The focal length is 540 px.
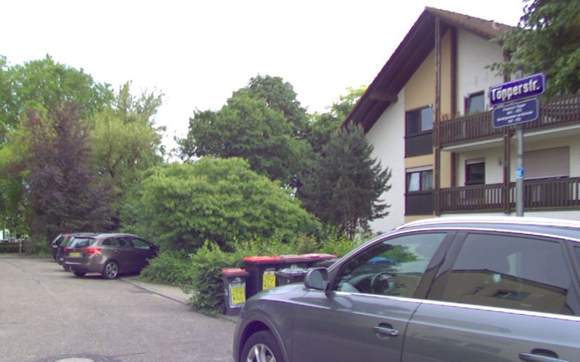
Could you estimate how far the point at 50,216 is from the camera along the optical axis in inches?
1136

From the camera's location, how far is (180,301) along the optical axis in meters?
12.0

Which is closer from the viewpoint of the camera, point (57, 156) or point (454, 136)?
point (454, 136)

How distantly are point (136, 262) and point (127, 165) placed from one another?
22250mm

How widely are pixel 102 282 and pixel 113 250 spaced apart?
130 cm

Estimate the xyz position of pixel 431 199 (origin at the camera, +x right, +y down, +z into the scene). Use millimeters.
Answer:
(6374, 873, 26346)

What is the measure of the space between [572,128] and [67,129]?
24.2 meters

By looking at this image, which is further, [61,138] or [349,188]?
[61,138]

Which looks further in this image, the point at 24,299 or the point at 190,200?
the point at 190,200

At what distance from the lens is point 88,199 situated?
2932 cm

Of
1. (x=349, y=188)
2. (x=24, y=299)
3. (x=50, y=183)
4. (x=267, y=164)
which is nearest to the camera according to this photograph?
(x=24, y=299)

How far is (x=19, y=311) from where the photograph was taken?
9498 millimetres

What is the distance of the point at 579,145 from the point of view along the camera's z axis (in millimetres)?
21201

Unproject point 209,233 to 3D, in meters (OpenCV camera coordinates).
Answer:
(-2.65, 1.66, 17.41)

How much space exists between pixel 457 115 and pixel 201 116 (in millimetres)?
17217

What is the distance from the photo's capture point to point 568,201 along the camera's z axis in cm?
1973

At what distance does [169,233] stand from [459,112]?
1434 cm

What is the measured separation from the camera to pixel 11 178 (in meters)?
34.4

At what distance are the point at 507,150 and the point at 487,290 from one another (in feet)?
65.0

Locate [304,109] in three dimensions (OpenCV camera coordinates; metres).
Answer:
(1.11, -6.17, 49.72)

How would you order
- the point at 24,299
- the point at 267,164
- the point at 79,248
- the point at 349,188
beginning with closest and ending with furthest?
the point at 24,299, the point at 79,248, the point at 349,188, the point at 267,164

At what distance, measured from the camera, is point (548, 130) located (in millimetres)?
20708

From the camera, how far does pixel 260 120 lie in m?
35.9
